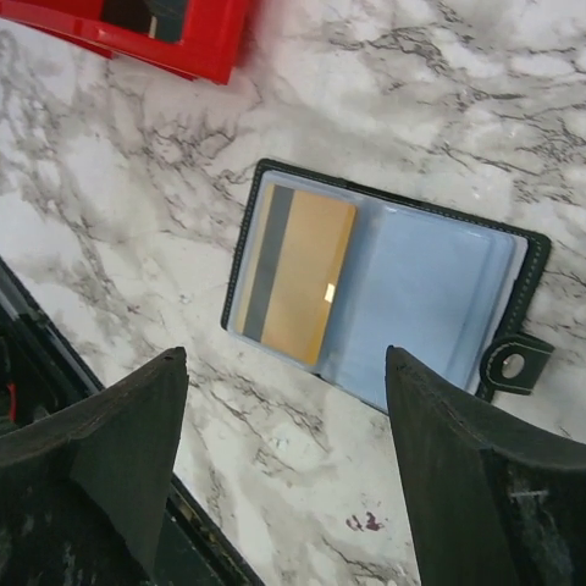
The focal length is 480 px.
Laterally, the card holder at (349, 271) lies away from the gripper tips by 1.2 inches to the right.
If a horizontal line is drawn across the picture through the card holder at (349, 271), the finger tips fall below it.
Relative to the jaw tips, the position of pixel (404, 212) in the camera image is higher.
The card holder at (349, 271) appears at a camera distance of 9.4 inches.
